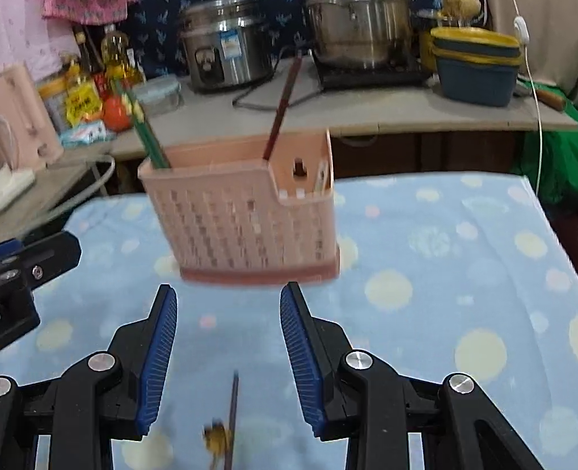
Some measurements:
Find the depth of point x=430, y=18. [inches]
Around 30.6 in.
Looking at this photo, is point x=252, y=281 farther from the camera than point x=438, y=361?
Yep.
In this picture, how far from the camera is point x=74, y=399 in inches?
Around 2.3 in.
Please report the distance between the lens and point x=86, y=28. [inches]
Around 37.1 in.
I need the depth offset of point x=39, y=372 relative to point x=19, y=257, please. [inches]
Around 7.5 in.
what is distance between point x=252, y=281 and point x=39, y=372
[inches]
Around 10.6 in.
